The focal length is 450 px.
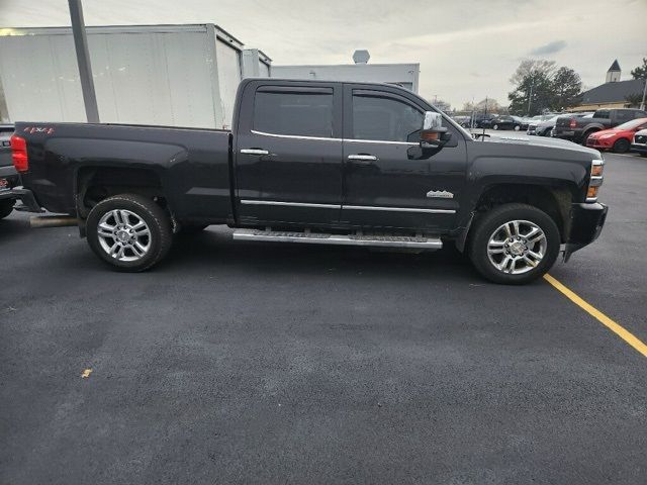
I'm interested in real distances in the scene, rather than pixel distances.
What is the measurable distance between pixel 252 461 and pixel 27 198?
162 inches

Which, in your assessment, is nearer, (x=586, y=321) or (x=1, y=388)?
(x=1, y=388)

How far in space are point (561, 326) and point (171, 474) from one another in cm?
326

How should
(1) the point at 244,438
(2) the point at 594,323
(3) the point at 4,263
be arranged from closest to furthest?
1. (1) the point at 244,438
2. (2) the point at 594,323
3. (3) the point at 4,263

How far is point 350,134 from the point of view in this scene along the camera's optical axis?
464 cm

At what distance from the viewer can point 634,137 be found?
17.6m

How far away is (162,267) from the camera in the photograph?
5.18 m

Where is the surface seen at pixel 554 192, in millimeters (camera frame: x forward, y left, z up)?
(4715, -2416, 523)

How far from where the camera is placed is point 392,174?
4.59 m

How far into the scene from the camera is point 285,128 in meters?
4.68

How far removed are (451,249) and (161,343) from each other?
4.05m

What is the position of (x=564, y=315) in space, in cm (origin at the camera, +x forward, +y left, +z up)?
(409, -219, -66)

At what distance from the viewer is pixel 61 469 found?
225 centimetres

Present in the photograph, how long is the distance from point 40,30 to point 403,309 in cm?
1067

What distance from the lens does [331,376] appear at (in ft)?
10.1

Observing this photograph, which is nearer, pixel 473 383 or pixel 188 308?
pixel 473 383

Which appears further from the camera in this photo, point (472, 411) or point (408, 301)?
point (408, 301)

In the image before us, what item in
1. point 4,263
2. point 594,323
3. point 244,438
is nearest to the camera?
point 244,438

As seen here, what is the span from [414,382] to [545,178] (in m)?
2.71

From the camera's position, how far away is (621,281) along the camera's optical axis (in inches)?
196

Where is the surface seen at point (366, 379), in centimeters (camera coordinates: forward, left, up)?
(305, -29, -93)

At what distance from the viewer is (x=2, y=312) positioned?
4012mm

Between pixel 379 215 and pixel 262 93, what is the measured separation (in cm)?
178
